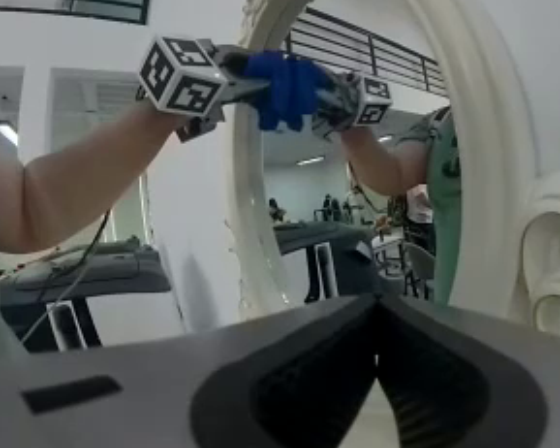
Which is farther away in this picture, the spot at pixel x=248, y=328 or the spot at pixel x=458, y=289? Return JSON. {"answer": "spot at pixel x=458, y=289"}
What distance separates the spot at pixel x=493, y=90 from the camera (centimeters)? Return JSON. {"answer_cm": 15.2}
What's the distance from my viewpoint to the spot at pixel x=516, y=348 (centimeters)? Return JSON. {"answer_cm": 6.1}
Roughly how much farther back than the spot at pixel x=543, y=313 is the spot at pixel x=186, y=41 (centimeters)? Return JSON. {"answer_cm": 16.6}
